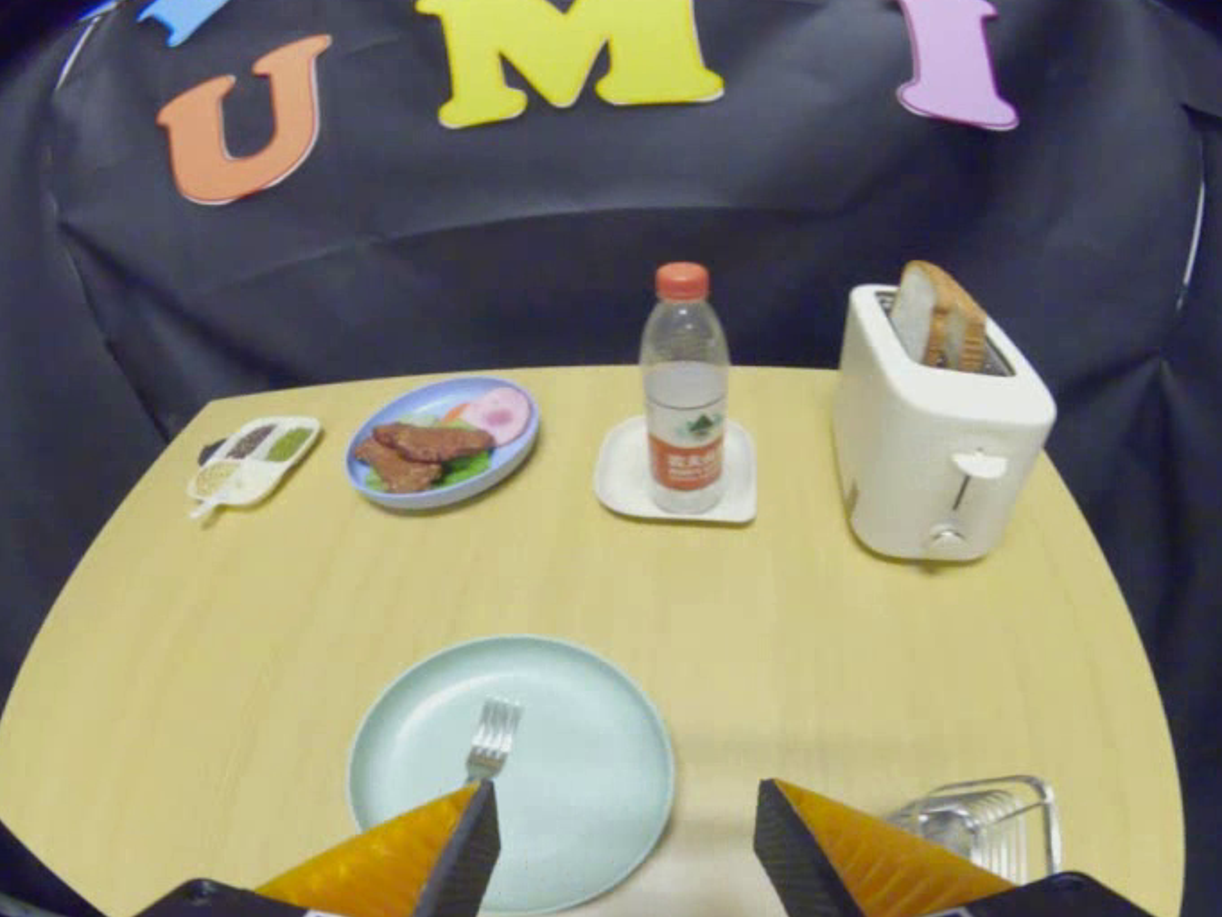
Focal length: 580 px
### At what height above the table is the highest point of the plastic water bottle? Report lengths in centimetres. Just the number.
23.1

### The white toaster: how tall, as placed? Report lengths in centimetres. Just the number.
17.5

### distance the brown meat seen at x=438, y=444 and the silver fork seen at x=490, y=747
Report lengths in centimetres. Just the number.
33.2

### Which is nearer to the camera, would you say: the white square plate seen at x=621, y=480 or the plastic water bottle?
plastic water bottle

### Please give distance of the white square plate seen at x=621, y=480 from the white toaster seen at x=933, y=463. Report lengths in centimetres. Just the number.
27.3

